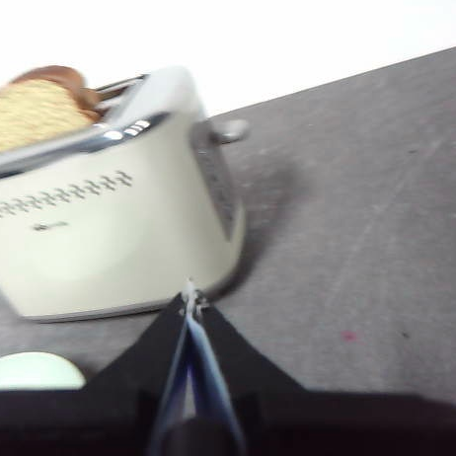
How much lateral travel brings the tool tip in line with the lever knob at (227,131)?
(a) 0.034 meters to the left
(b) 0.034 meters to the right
(b) 0.034 meters to the right
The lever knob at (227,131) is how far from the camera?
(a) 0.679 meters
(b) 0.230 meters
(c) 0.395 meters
(c) 0.395 meters
